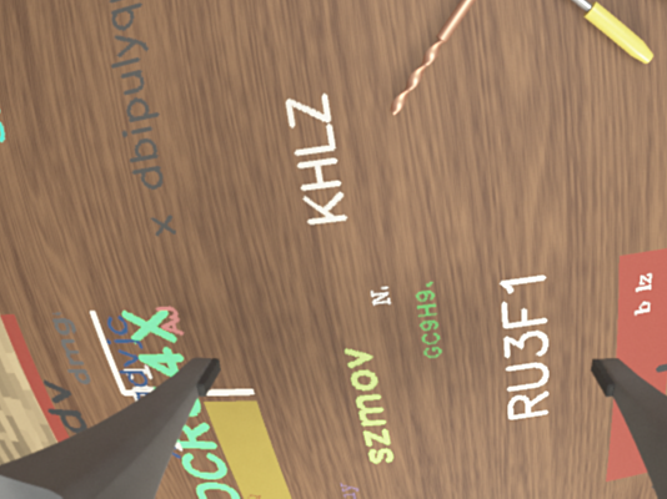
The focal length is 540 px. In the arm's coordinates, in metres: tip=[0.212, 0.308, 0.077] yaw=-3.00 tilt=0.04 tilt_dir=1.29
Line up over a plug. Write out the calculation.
Plug: pixel (607, 24)
Where the gripper would land: (409, 249)
Offset right in the image ≈ 0.080 m
Offset up in the image ≈ 0.099 m
Image right, in the arm's axes = (cos(yaw), sin(yaw)) = (cos(-3.00), sin(-3.00)) = (-0.990, -0.141)
Image up, in the arm's axes = (-sin(yaw), cos(yaw)) = (0.141, -0.990)
Move = offset right × image right + offset up × image up = 0.080 × (-0.990, -0.141) + 0.099 × (0.141, -0.990) = (-0.065, -0.109) m
New position = tip + move = (0.212, 0.308) + (-0.065, -0.109) = (0.147, 0.199) m
Length of the move = √((-0.065)² + (-0.109)²) = 0.127 m
Already lined up (within 0.02 m)? 0.127 ≥ 0.02, so no
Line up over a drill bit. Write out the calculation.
Drill bit: pixel (441, 38)
Where the gripper would land: (409, 249)
Offset right in the image ≈ 0.013 m
Offset up in the image ≈ 0.089 m
Image right, in the arm's axes = (cos(yaw), sin(yaw)) = (cos(-3.00), sin(-3.00)) = (-0.990, -0.141)
Image up, in the arm's axes = (-sin(yaw), cos(yaw)) = (0.141, -0.990)
Move = offset right × image right + offset up × image up = 0.013 × (-0.990, -0.141) + 0.089 × (0.141, -0.990) = (0.000, -0.090) m
New position = tip + move = (0.212, 0.308) + (0.000, -0.090) = (0.212, 0.218) m
Length of the move = √(0.000² + (-0.090)²) = 0.090 m
Already lined up (within 0.02 m)? 0.090 ≥ 0.02, so no
